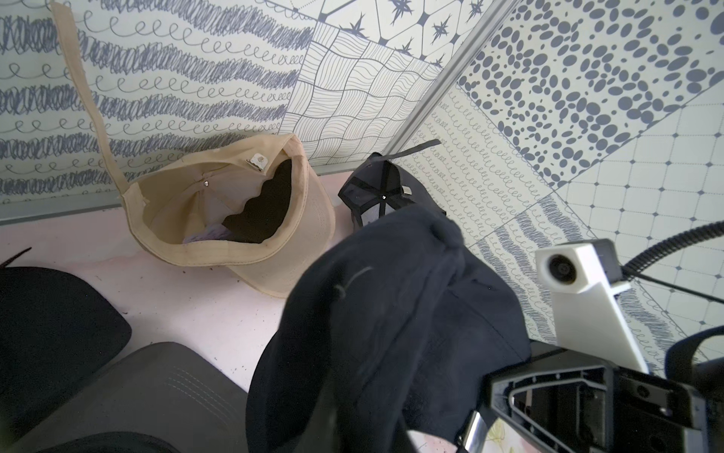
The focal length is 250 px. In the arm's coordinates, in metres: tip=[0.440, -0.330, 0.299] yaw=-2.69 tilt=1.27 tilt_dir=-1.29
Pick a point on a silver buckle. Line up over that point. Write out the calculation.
Silver buckle: pixel (474, 432)
Where the gripper would land: (233, 435)
Offset right in the image ≈ 0.099 m
Offset up in the image ≈ -0.012 m
Image right, in the arm's axes = (cos(yaw), sin(yaw)) = (cos(-2.69), sin(-2.69)) = (-0.900, -0.436)
Image up, in the arm's axes = (-sin(yaw), cos(yaw)) = (0.436, -0.900)
Move = offset right × image right + offset up × image up = 0.099 × (-0.900, -0.436) + (-0.012) × (0.436, -0.900) = (-0.094, -0.032) m
Target = tip + move = (0.440, -0.330) + (-0.094, -0.032) = (0.346, -0.362) m
Length of the move = √((-0.094)² + (-0.032)²) = 0.099 m
Lined up already (within 0.02 m)? 0.099 ≥ 0.02, so no
